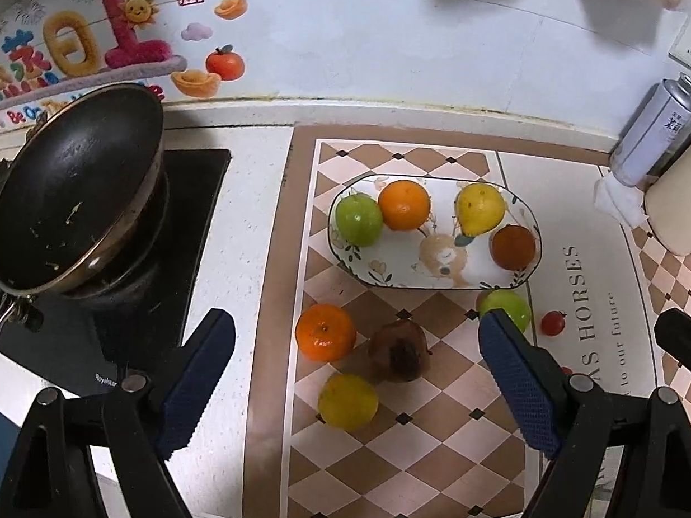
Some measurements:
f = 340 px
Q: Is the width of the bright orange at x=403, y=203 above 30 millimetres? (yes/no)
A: Yes.
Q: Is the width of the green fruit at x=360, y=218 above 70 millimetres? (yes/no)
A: No.
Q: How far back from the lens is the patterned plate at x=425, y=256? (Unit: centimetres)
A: 41.3 centimetres.
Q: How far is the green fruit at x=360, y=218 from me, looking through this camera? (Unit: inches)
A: 15.1 inches.
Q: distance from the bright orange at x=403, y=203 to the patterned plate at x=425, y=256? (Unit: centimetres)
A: 7.3 centimetres.
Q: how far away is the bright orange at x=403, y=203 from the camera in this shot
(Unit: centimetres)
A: 39.7 centimetres.
